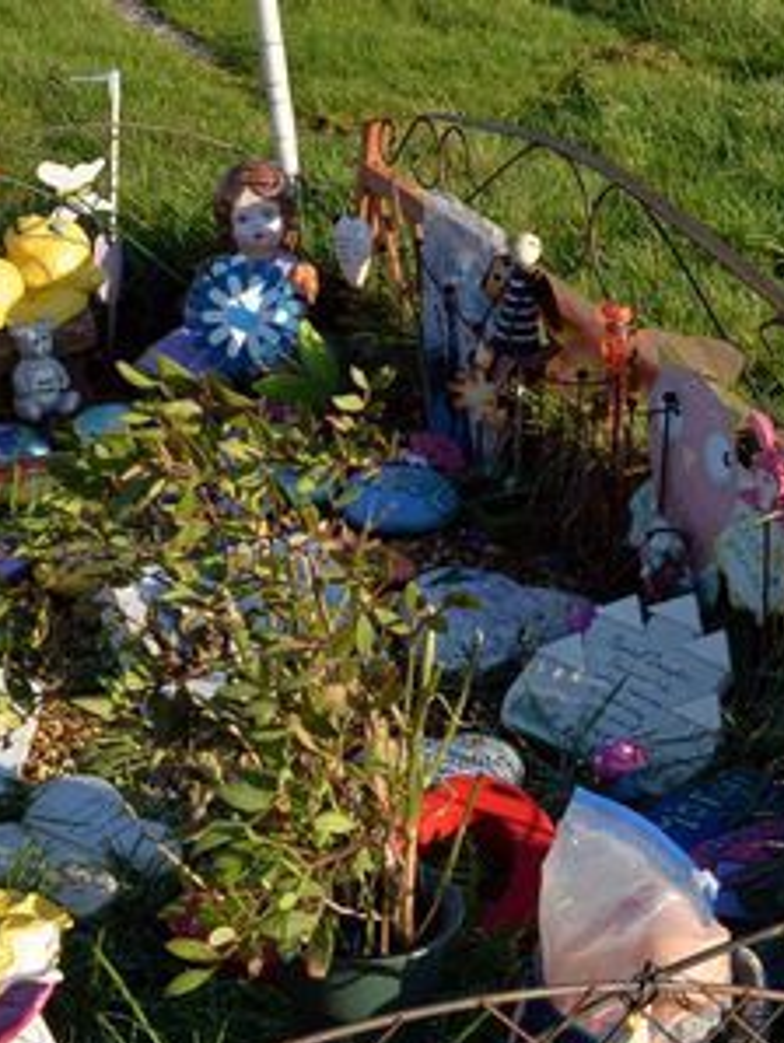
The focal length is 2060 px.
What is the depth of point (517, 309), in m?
4.46
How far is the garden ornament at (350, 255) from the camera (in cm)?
521.9
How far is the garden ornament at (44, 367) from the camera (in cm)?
499.6
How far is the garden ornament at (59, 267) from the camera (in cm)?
502.7
